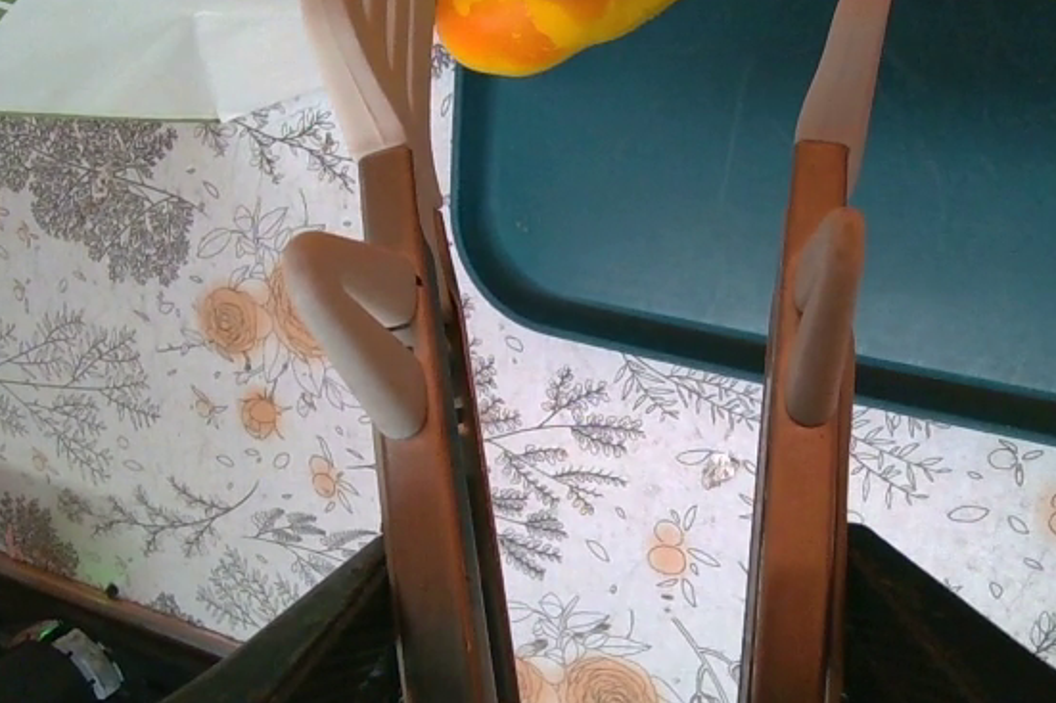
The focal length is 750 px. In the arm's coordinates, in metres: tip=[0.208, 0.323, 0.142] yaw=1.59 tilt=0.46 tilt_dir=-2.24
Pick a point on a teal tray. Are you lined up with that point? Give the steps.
Teal tray: at (1035, 194)
Where the gripper would land: (772, 353)
Error right in the picture ≈ 0.063 m
Error up in the picture ≈ 0.044 m
Picture right, in the arm's axes = (cos(yaw), sin(yaw)) = (cos(1.59), sin(1.59)) = (-0.019, 1.000)
Picture up, in the arm's axes = (-sin(yaw), cos(yaw)) = (-1.000, -0.019)
Move = error right × picture right + error up × picture up = 0.063 × (-0.019, 1.000) + 0.044 × (-1.000, -0.019) = (-0.045, 0.062) m
New position = tip + move = (0.208, 0.323) + (-0.045, 0.062) = (0.163, 0.385) m
Distance to move = √((-0.045)² + 0.062²) = 0.077 m
Lined up (within 0.02 m)? 0.077 ≥ 0.02, so no
